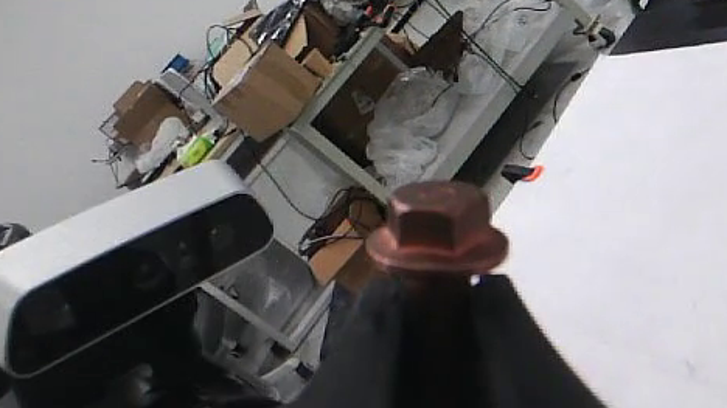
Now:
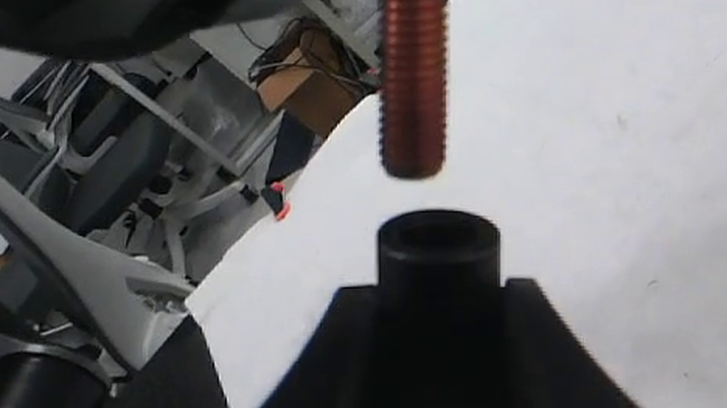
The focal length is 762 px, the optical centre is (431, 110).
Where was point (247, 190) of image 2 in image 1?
[302, 366]
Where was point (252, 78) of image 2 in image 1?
[303, 251]
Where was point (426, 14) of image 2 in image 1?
moved
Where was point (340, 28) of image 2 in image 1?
[385, 195]
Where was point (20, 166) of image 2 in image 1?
hidden
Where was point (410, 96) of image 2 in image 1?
moved
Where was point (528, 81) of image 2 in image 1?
[589, 310]
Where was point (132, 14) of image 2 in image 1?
moved
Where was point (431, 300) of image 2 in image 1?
moved
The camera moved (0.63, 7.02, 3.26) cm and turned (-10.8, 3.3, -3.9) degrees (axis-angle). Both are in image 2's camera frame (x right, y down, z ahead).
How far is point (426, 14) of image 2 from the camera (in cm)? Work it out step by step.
In image 1: it moved, so can't triangulate
Estimated depth ≈ 10.0 cm
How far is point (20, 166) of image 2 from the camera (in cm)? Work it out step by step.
In image 1: hidden, so can't triangulate
Estimated depth ≈ 273.9 cm
